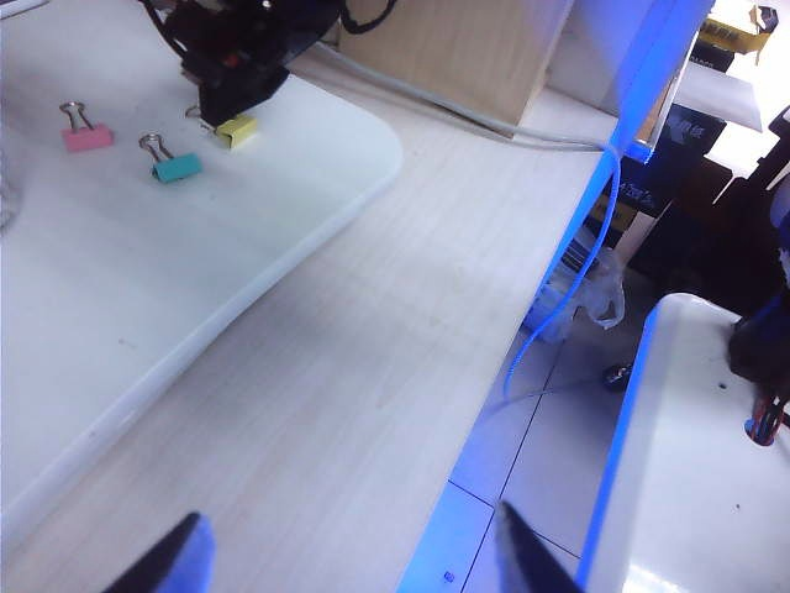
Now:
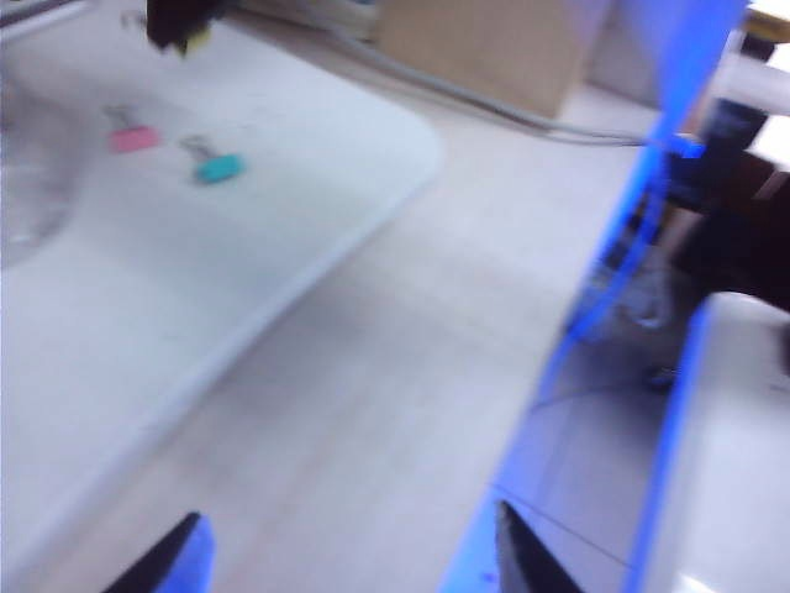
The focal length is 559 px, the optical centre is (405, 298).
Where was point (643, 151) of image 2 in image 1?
[603, 156]
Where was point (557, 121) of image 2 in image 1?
[519, 126]
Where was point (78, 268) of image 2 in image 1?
[29, 268]
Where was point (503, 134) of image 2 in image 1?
[465, 137]
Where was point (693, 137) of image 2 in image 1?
[650, 144]
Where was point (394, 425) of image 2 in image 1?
[355, 425]
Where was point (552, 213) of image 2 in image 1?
[512, 216]
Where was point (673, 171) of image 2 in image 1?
[631, 176]
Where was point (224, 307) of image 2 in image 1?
[181, 307]
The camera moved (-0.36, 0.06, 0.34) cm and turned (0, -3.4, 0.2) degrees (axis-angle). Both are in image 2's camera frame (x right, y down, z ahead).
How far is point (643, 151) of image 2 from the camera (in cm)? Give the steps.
Match in image 1: (603, 156)
Lens distortion: small
With the camera's turn undone = (603, 156) rotated by (0, 3.4, -0.2) degrees = (641, 152)
Parallax in x = 641 - 643 = -2 px, too small to triangulate
Depth by eye ≈ 55.7 cm
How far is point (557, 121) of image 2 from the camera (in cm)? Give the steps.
Match in image 1: (519, 126)
Lens distortion: small
With the camera's turn undone = (519, 126) rotated by (0, 3.4, -0.2) degrees = (553, 123)
Parallax in x = 553 - 557 = -4 px, too small to triangulate
Depth by eye ≈ 53.8 cm
